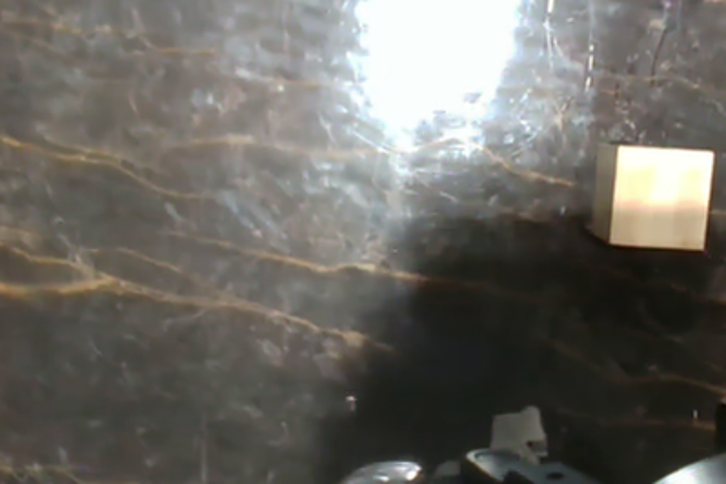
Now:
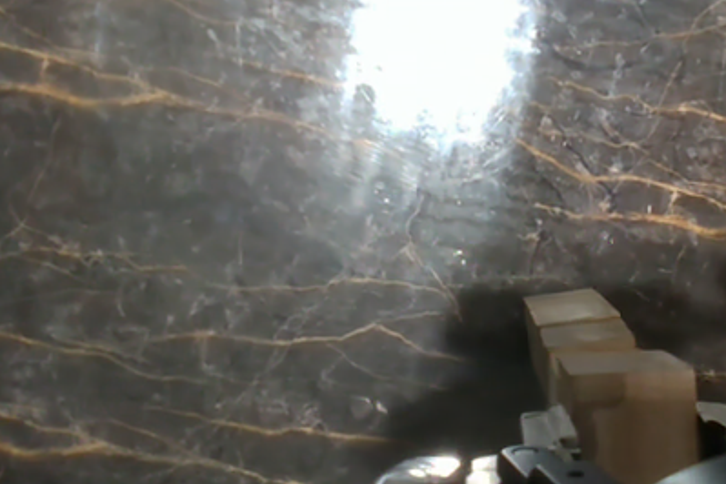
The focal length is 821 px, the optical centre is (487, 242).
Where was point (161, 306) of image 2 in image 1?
out of view
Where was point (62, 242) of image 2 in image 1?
out of view
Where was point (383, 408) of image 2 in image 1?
out of view
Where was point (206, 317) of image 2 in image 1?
out of view
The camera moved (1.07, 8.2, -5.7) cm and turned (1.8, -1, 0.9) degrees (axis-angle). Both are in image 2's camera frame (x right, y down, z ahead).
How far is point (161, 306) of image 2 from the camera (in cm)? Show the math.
In image 1: out of view, so can't triangulate
Depth by eye ≈ 33.7 cm
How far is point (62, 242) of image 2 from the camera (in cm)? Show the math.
In image 1: out of view, so can't triangulate
Depth by eye ≈ 33.3 cm
